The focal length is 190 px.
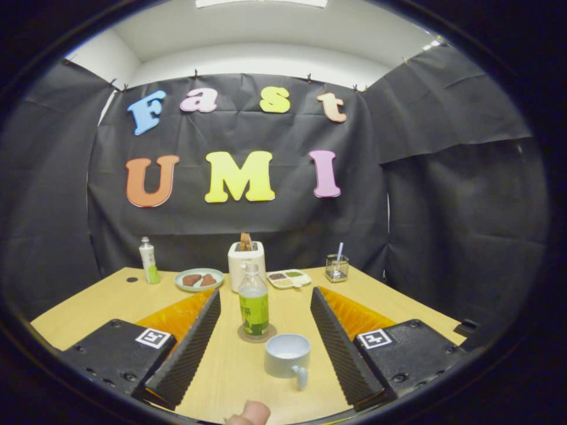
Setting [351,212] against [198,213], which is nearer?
[198,213]

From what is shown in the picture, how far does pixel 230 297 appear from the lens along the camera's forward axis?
0.54 metres

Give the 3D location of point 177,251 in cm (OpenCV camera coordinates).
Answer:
(-50.1, 21.4, 78.7)

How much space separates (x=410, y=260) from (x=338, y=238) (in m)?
0.47

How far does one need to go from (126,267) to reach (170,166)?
2.134ft

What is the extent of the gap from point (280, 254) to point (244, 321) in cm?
59.1

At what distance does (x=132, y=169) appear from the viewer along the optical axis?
74.1 centimetres

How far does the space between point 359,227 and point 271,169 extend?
24.21 inches

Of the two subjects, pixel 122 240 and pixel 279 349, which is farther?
pixel 122 240

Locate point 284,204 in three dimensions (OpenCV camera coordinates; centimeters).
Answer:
(0.8, -4.5, 93.7)

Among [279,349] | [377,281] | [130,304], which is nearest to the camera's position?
[279,349]

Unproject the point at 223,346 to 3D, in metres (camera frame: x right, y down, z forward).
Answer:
(-0.116, 0.314, 0.279)

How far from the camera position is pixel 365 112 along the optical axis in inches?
43.83

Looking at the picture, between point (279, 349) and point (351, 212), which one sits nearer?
point (279, 349)

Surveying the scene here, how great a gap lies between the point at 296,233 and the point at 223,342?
0.71 meters

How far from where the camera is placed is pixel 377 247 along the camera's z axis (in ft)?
3.42

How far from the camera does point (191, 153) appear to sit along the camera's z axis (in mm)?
855

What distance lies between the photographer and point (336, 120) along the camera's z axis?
1082 millimetres

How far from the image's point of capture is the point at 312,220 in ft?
3.20

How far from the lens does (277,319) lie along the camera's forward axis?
0.41 m

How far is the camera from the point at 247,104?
3.128 ft

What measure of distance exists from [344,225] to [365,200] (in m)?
0.22

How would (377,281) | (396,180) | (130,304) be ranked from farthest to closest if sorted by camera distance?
(396,180) > (377,281) > (130,304)
